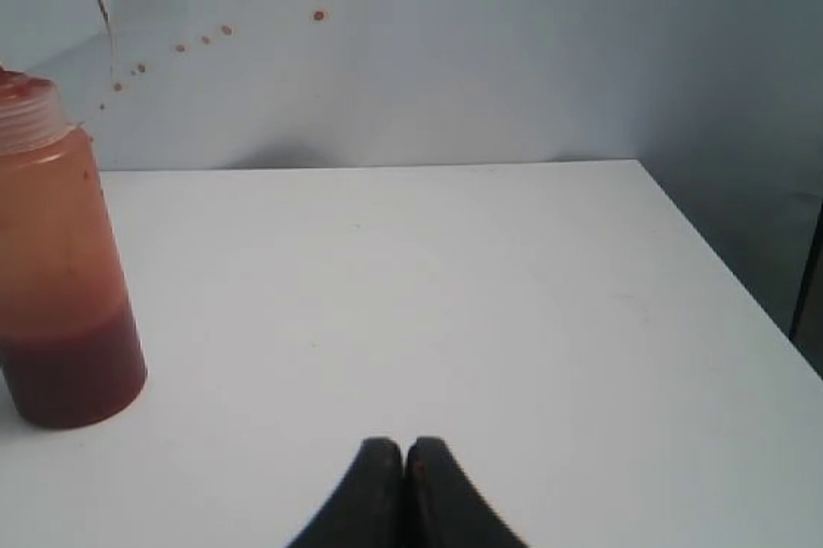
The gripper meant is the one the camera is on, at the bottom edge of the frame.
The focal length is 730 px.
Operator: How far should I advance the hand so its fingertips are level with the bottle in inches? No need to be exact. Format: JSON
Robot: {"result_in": 10}
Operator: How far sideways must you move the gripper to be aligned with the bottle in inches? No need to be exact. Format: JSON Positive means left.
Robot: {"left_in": 6}
